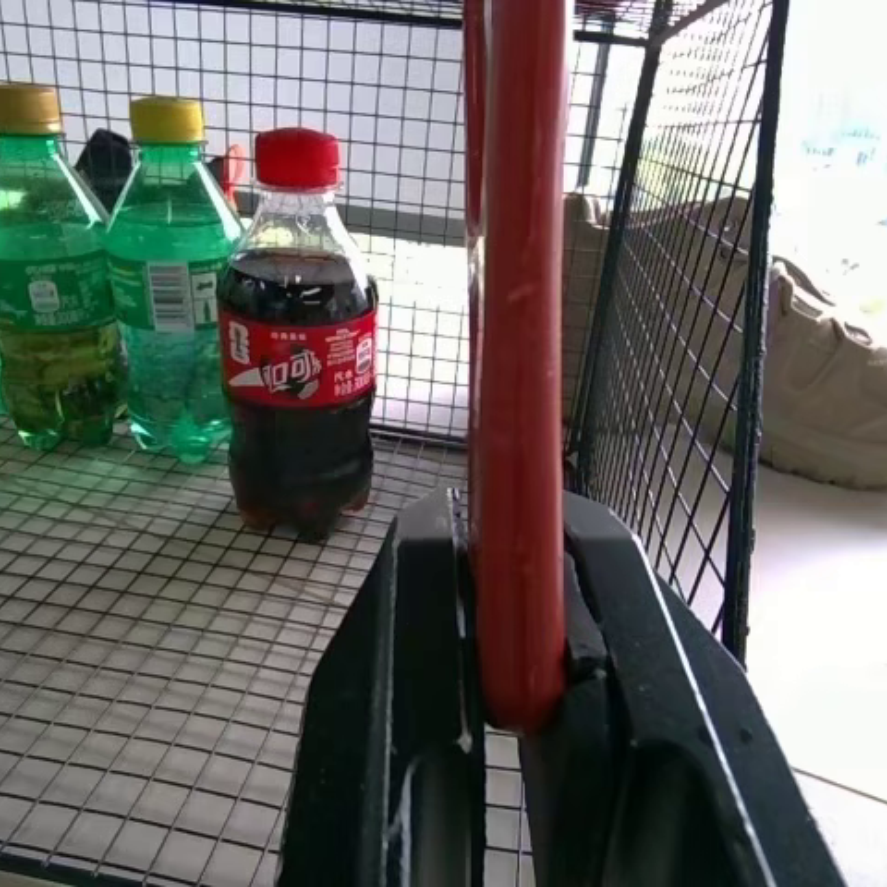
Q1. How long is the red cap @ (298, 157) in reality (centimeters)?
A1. Approximately 2.9cm.

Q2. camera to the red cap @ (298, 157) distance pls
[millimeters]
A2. It's about 253mm away.

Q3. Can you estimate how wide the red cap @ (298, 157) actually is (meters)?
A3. About 0.020m.

